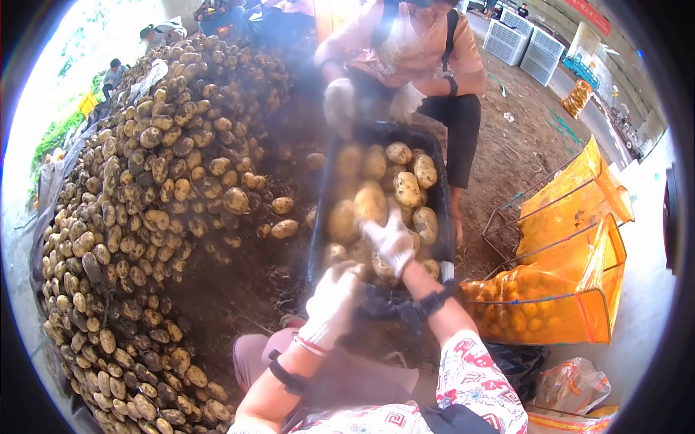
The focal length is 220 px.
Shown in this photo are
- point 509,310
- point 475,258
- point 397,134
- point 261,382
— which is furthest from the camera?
point 475,258

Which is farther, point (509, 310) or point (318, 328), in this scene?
point (509, 310)

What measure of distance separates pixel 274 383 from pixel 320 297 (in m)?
0.16

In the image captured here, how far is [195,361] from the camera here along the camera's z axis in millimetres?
578

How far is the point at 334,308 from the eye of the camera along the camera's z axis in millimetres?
308

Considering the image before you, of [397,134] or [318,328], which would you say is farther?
[397,134]

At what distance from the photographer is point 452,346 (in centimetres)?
28.3

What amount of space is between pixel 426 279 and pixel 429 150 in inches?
19.65

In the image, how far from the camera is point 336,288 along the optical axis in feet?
1.10

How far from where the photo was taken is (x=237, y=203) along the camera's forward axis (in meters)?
0.70

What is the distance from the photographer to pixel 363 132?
66.7cm

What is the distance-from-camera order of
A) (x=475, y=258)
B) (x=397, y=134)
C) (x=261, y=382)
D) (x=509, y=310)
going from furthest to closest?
(x=475, y=258)
(x=397, y=134)
(x=509, y=310)
(x=261, y=382)

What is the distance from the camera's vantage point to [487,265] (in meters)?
0.82

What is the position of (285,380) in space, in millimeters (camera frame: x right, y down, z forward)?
(-83, 235, 256)

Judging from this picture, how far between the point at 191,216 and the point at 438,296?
0.83 metres

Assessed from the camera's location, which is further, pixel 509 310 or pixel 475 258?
pixel 475 258

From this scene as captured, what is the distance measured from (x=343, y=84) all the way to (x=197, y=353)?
101.0cm

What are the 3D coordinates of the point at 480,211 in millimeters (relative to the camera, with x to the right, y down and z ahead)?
(582, -38, 810)

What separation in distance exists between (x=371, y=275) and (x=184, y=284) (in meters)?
0.72

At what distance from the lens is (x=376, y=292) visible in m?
0.49

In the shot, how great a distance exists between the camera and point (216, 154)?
2.435ft

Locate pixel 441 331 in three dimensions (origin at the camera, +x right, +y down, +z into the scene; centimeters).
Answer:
(17.7, 19.8, 33.1)

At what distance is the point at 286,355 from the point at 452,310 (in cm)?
28.8
